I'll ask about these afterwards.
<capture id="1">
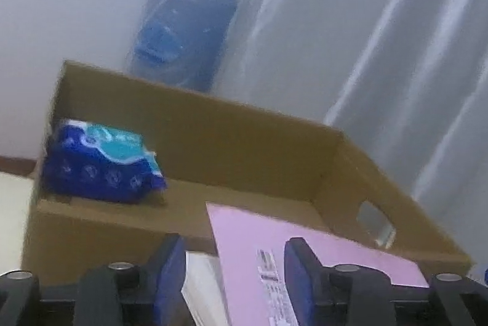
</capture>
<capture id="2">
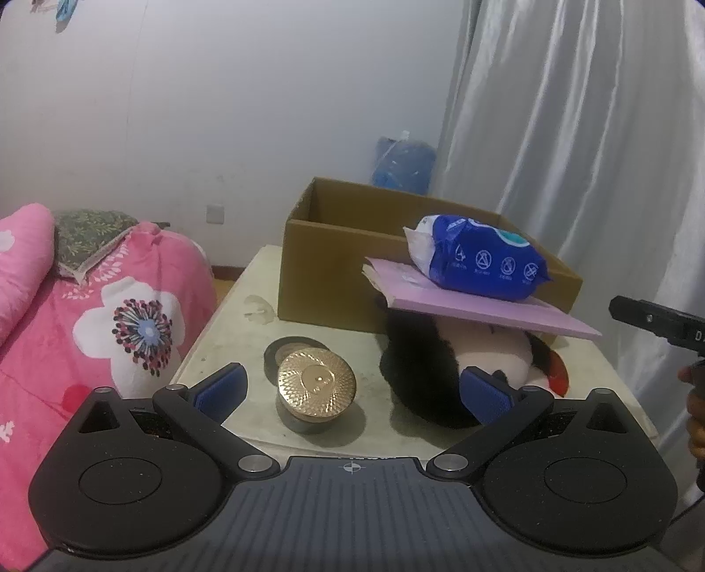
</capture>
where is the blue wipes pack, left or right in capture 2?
Right.

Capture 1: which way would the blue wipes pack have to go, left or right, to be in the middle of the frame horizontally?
Right.

